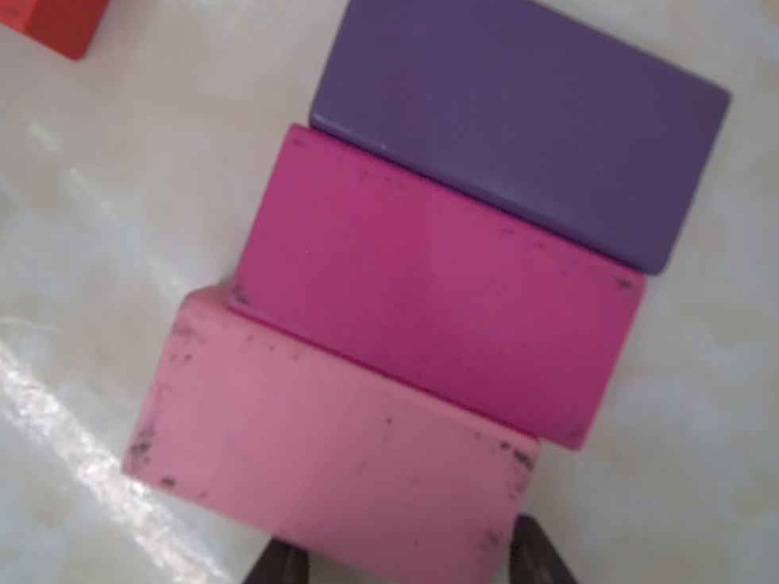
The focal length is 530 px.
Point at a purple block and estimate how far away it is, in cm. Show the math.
Position in the image: (476, 87)
Edge pixels: (340, 26), (697, 183)
Size in the image = √((697 - 340)² + (183 - 26)²) = 390 px
Actual size ≈ 5.8 cm
Distance = focal length × actual size / size in the image = 530 × 5.8 / 390 = 7.9 cm
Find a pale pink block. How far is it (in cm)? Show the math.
Position in the image: (285, 438)
Edge pixels: (156, 373), (512, 529)
Size in the image = √((512 - 156)² + (529 - 373)²) = 389 px
Actual size ≈ 5.9 cm
Distance = focal length × actual size / size in the image = 530 × 5.9 / 389 = 8.0 cm
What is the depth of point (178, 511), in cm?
9.7
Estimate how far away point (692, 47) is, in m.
0.10
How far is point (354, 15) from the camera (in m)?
0.08
